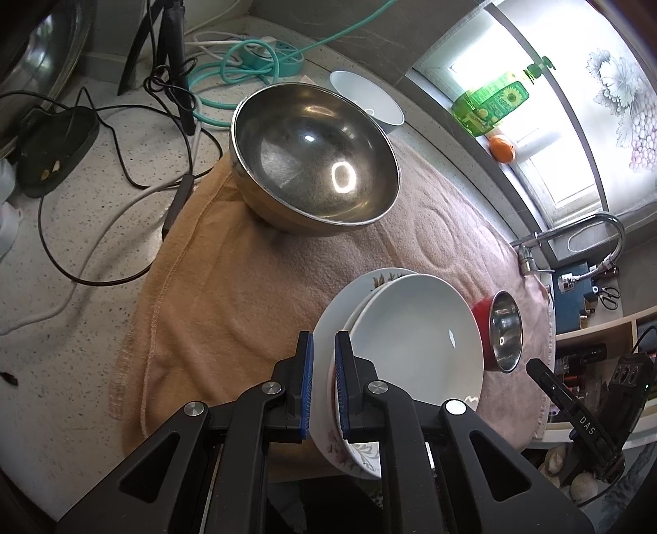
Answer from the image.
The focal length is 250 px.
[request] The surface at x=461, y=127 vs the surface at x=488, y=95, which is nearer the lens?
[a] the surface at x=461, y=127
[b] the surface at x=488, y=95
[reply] [b] the surface at x=488, y=95
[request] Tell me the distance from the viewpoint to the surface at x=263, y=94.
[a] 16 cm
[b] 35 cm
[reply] [a] 16 cm
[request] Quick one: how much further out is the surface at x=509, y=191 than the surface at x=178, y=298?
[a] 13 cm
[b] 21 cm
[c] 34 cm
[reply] [c] 34 cm
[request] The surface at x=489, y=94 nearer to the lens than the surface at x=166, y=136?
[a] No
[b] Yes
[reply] [a] No
